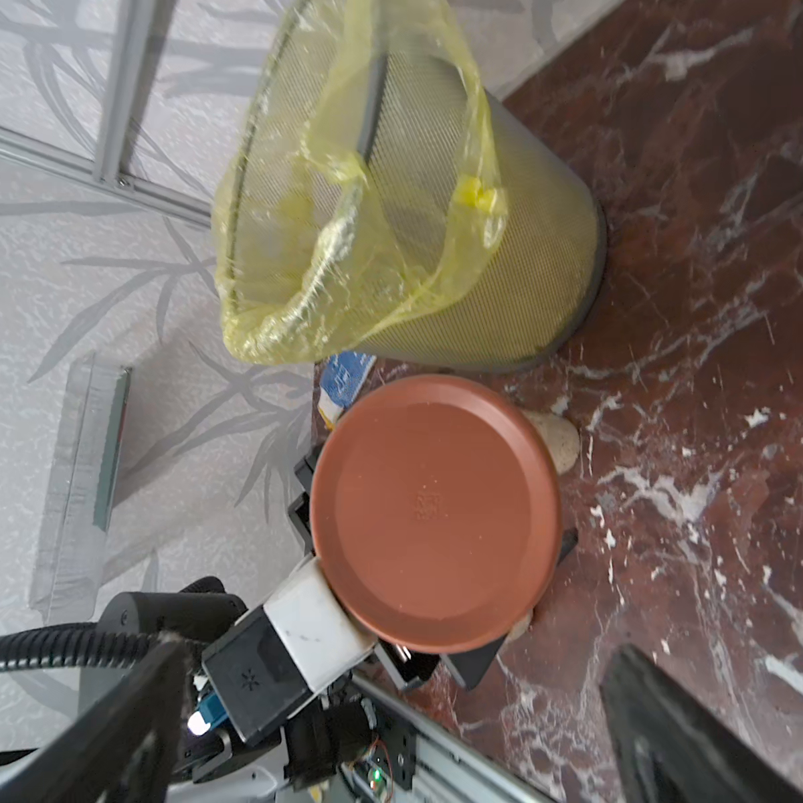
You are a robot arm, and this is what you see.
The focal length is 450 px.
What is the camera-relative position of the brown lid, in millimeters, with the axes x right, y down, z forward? (14, 23, 142)
